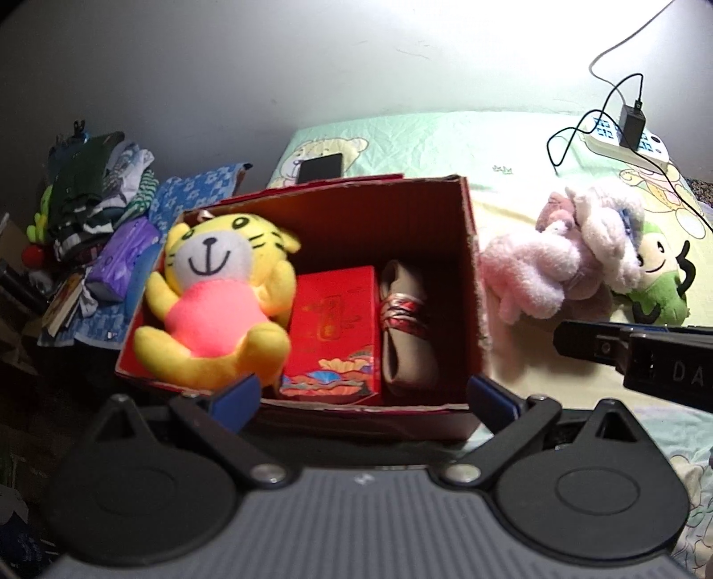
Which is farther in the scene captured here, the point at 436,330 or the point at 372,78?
the point at 372,78

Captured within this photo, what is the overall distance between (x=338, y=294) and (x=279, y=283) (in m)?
0.068

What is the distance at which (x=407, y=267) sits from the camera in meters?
0.324

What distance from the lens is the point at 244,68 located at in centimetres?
50.0

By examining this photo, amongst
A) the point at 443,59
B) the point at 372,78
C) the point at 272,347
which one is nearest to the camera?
the point at 272,347

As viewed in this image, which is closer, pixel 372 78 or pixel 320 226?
pixel 320 226

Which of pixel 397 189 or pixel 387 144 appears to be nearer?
pixel 397 189

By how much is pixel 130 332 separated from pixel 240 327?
115mm

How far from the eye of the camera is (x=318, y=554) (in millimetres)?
39

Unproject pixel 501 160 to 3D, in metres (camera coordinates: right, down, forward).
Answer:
(0.207, -0.208, 0.452)

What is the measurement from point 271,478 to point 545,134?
62.3 cm

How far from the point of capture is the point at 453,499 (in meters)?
0.051

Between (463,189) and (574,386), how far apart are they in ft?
0.696

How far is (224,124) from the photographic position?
612 mm

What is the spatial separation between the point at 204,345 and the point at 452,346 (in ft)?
0.696

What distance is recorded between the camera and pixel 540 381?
27.6cm

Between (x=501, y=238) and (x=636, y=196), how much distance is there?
150 millimetres

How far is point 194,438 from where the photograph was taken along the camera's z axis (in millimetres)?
74

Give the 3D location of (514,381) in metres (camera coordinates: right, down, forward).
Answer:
(0.138, 0.081, 0.281)

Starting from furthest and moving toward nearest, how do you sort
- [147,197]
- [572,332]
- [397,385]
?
[147,197] → [397,385] → [572,332]

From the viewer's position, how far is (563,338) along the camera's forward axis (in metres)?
0.139

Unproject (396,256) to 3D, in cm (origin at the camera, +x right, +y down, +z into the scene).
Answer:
(3.0, -4.0, 34.0)

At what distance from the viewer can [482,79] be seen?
490 millimetres
